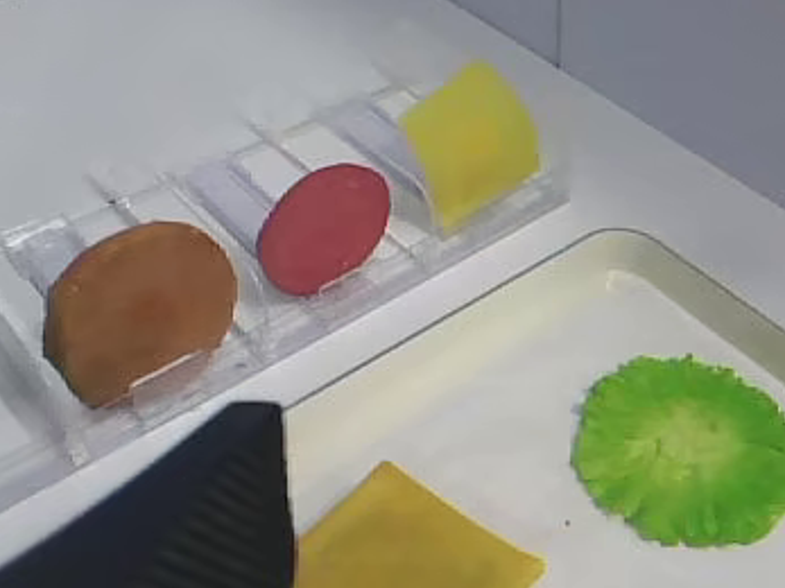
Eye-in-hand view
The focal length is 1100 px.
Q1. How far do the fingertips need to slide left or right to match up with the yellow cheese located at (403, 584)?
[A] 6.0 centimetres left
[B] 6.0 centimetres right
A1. A

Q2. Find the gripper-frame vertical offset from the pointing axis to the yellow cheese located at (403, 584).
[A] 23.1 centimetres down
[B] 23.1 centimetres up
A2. A

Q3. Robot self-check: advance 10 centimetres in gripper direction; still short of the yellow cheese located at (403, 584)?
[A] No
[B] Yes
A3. B

